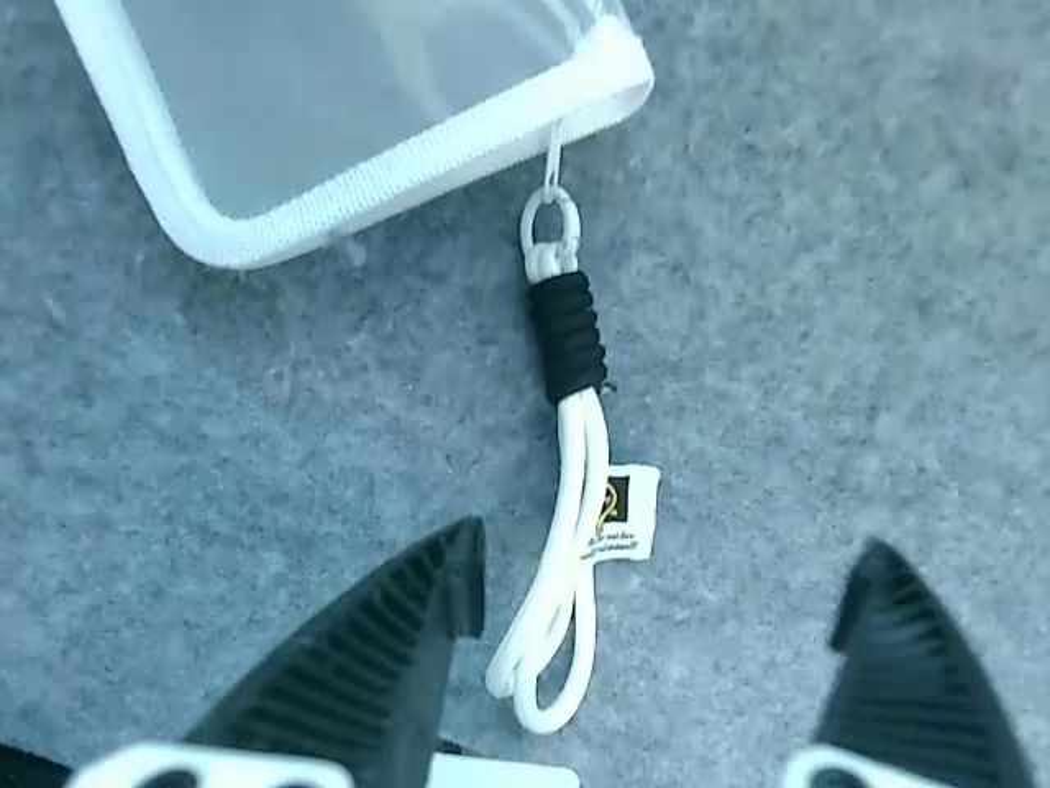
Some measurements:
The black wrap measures 0.6 inches across.
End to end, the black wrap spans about 1.2 inches.
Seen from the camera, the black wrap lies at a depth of 7.6 inches.
